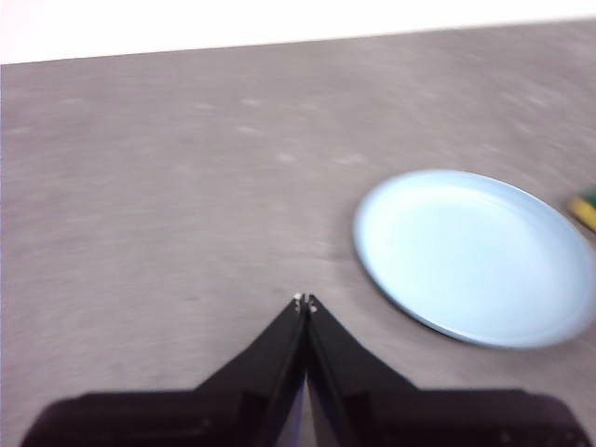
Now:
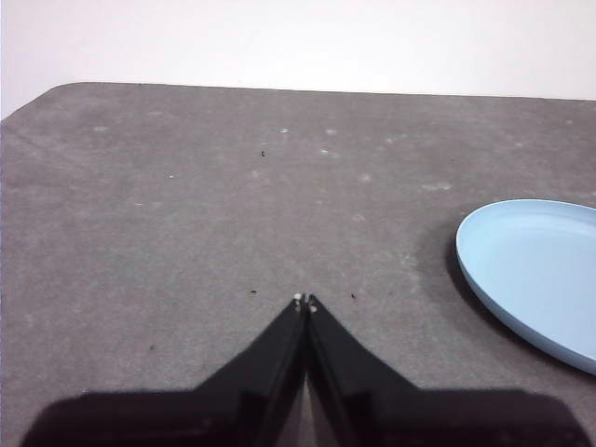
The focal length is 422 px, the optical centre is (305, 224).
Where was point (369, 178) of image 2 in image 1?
[288, 157]
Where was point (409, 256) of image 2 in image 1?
[324, 242]
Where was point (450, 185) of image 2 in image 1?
[362, 156]
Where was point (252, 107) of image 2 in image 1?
[169, 79]
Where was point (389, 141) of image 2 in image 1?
[306, 107]
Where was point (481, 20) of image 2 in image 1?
out of view
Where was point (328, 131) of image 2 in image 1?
[246, 102]
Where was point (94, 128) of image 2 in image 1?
[14, 131]
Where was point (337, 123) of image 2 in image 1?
[256, 90]
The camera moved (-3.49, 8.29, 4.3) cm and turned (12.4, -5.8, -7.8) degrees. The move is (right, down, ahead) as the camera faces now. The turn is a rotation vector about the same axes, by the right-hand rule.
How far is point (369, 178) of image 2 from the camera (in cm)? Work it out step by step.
Same point in image 1: (288, 157)
Lens distortion: small
Without the rotation = (288, 157) rotated by (-12.4, 5.8, 7.8) degrees = (334, 250)
Disparity in y = 250 - 178 = 72 px
Pixels from centre = 250 - 224 = 26 px
Depth = (focal length × move down - pixels from centre × move ahead) / disparity = (422 × 8.29 - 26 × 4.3) / 72 = (3498.38 - 111.8) / 72 = 3386.58 / 72 = 47.0 cm
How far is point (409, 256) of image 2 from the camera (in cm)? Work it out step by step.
Same point in image 1: (324, 242)
Lens distortion: small
Without the rotation = (324, 242) rotated by (-12.4, 5.8, 7.8) degrees = (359, 342)
Disparity in y = 342 - 256 = 86 px
Pixels from centre = 342 - 224 = 118 px
Depth = (focal length × move down - pixels from centre × move ahead) / disparity = (422 × 8.29 - 118 × 4.3) / 86 = (3498.38 - 507.4) / 86 = 2990.98 / 86 = 34.8 cm
